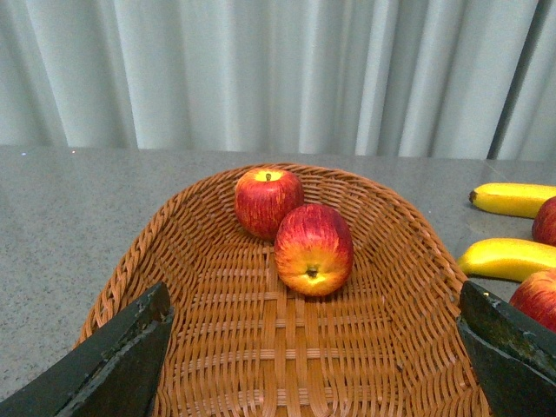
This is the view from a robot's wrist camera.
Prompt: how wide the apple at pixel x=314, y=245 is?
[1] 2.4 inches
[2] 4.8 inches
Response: 1

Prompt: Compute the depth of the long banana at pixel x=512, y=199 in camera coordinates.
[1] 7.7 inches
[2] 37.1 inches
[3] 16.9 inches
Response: 3

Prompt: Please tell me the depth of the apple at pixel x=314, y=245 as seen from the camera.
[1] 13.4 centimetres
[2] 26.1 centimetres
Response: 2

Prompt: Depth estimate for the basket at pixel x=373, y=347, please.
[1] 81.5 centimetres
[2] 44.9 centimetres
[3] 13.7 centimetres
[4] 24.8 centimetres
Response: 4

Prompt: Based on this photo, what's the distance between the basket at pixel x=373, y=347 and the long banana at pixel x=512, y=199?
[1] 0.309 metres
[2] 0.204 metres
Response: 1

